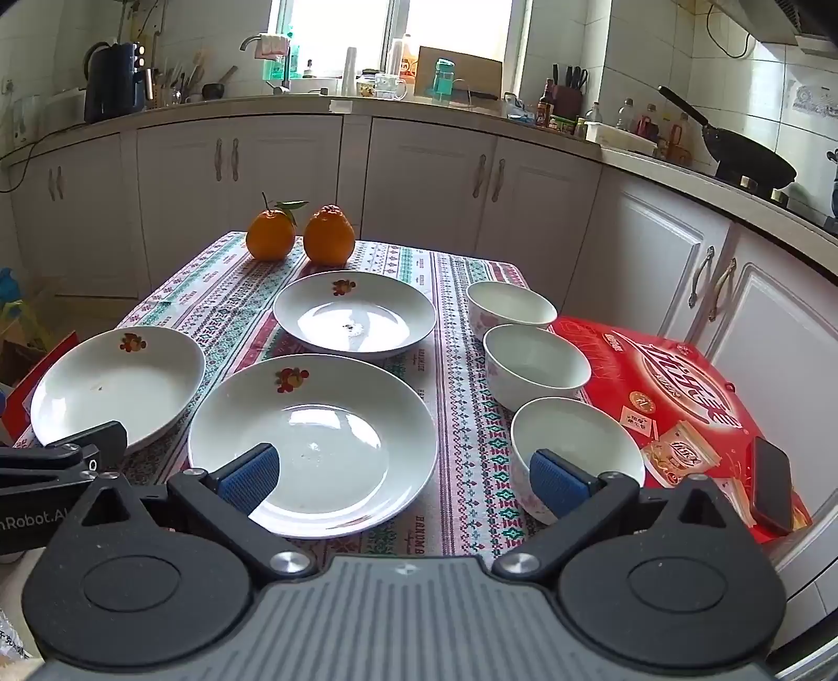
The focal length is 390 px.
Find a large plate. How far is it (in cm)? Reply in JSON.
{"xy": [365, 315], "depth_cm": 47.3}
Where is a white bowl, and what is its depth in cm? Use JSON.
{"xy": [530, 362], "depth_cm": 39.9}
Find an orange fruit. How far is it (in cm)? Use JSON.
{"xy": [330, 237], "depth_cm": 55.2}
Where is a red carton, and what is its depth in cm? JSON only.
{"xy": [687, 421], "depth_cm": 40.3}
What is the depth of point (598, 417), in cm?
29.2
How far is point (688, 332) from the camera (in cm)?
69.4
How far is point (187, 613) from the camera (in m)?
0.040
